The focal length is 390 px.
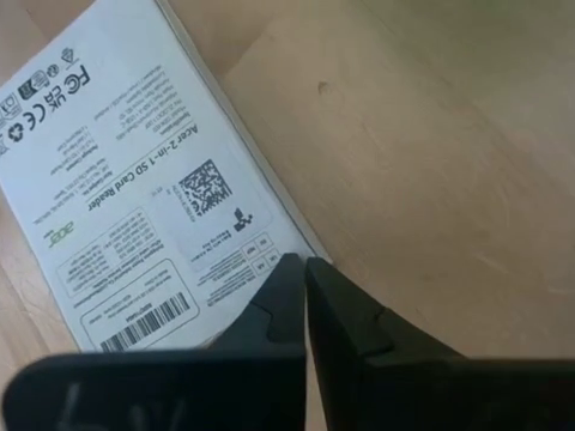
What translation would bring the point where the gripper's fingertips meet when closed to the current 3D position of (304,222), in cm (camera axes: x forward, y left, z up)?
(0.2, 0.4, 1.7)

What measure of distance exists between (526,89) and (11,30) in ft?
0.60

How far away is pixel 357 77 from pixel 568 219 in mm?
62

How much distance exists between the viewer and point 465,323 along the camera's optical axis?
99 mm

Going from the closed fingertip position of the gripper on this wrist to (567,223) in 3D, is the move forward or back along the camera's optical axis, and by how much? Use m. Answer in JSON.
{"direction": "back", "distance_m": 0.019}

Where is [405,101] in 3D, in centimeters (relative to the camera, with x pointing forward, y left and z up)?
(10.2, -3.0, 3.0)

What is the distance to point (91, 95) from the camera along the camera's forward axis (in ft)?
0.40

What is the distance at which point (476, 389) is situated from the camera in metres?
0.04

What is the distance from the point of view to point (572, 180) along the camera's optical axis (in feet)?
0.29

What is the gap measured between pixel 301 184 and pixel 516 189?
5.4 cm

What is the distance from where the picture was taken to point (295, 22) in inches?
4.36

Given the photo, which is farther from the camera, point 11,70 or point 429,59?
point 11,70

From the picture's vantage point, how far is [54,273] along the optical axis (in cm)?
12.4

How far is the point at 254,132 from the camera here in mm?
117

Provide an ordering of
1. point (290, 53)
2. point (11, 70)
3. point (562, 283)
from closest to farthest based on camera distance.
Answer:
point (562, 283)
point (290, 53)
point (11, 70)

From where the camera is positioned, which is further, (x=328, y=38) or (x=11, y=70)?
(x=11, y=70)

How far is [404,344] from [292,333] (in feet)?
0.06

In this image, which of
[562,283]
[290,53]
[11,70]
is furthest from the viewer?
[11,70]

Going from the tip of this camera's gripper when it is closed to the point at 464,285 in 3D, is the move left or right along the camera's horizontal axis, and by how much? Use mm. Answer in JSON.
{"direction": "right", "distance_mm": 35}

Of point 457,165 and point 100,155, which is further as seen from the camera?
point 100,155

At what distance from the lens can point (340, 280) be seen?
0.09 meters

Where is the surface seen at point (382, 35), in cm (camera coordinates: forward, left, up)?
(10.3, -2.5, 4.7)

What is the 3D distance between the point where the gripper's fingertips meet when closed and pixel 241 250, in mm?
24

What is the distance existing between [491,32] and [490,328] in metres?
0.07

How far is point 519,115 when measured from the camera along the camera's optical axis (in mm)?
93

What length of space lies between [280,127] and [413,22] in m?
0.04

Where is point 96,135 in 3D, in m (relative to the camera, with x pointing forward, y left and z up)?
(0.123, 0.061, 0.025)
